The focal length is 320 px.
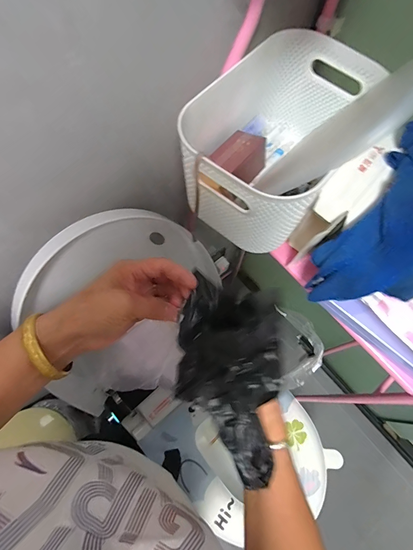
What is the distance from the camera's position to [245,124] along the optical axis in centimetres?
49.2

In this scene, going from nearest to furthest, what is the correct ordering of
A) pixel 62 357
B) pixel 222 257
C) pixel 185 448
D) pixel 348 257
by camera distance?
pixel 62 357 → pixel 348 257 → pixel 185 448 → pixel 222 257

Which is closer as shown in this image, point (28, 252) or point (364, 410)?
point (28, 252)

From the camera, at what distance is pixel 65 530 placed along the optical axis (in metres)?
0.211

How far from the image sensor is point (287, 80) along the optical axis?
46.3 centimetres

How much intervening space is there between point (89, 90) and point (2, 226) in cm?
19.2

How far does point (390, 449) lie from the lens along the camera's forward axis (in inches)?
49.37

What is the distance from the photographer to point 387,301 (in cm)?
35.4

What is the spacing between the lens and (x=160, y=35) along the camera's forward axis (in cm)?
33.9

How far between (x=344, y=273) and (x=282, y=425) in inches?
7.22

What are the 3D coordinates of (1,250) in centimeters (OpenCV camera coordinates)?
(-26.4, -3.1, 40.7)

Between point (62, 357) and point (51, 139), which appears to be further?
point (51, 139)

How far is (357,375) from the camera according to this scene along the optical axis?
3.512 feet

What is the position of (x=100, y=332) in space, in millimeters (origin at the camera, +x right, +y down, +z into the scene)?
(-97, 53, 292)

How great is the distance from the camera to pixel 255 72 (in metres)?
0.418

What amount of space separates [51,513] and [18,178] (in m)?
0.323

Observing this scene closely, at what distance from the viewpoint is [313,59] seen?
16.98 inches

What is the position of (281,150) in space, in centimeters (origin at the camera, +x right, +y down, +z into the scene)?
(12.0, -20.0, 51.0)

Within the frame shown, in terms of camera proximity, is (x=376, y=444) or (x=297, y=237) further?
(x=376, y=444)

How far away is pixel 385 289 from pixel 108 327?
29.1cm

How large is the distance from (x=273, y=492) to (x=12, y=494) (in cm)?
23.5

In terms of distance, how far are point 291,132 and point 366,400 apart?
1.531 ft

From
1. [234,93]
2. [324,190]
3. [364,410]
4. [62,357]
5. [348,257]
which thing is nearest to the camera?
[62,357]
